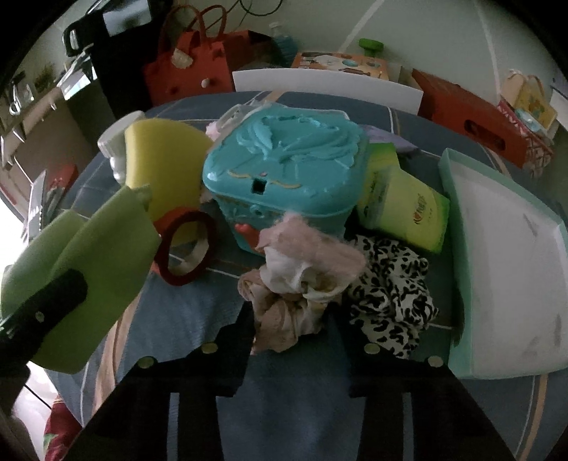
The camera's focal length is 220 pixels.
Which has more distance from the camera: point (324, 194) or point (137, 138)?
Point (137, 138)

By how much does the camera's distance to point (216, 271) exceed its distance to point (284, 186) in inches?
2.8 in

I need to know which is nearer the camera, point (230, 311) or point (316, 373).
Point (316, 373)

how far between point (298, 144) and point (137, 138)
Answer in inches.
4.5 in

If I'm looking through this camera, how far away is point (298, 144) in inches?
3.7 in

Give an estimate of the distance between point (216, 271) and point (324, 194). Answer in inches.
4.2 in

